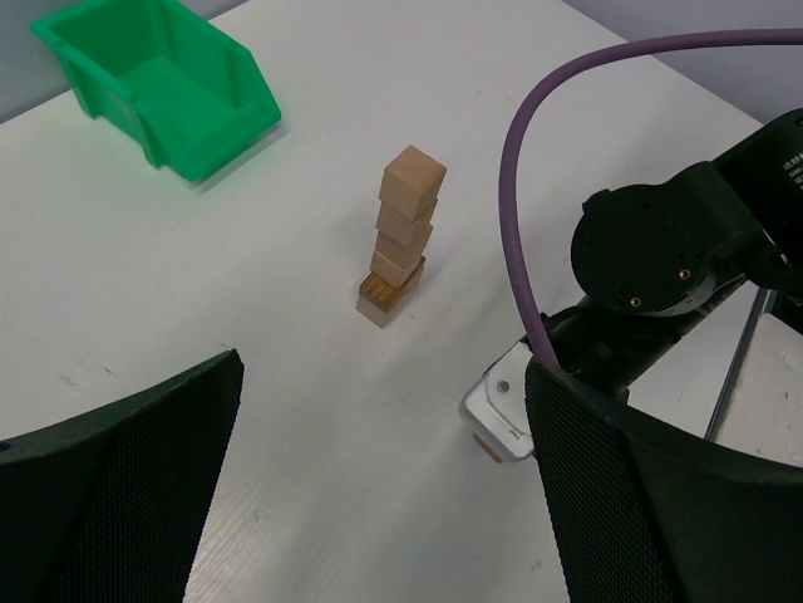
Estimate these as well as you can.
The block at (x=414, y=175) right of the gripper? (yes/no)
=> yes
I need the approach-axis distance from the fingertips to the block at (x=414, y=175). (in m)
=> 0.177
